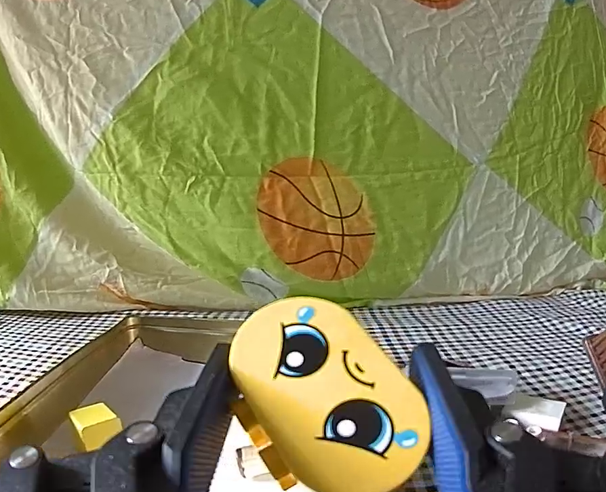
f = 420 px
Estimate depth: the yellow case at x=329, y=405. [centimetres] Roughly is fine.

9 centimetres

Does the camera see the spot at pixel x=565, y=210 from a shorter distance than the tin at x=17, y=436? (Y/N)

N

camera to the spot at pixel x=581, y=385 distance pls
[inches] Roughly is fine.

12 inches

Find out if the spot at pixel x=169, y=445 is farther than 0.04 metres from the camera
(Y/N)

Y

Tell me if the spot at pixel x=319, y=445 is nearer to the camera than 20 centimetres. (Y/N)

Y

